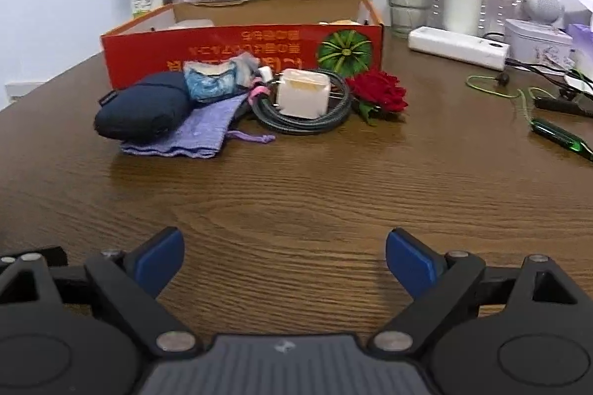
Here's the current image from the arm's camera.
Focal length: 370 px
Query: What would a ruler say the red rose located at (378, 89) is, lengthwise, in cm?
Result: Around 5 centimeters, longest side.
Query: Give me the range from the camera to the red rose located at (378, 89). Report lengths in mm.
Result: I'd estimate 311 millimeters.
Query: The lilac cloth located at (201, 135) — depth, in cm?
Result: It's about 29 centimeters away.
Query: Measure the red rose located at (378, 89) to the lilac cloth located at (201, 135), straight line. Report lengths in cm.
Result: Around 15 centimeters, point to point.
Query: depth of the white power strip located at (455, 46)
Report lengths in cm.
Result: Somewhere near 47 centimeters.
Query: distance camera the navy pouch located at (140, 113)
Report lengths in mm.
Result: About 280 millimeters.
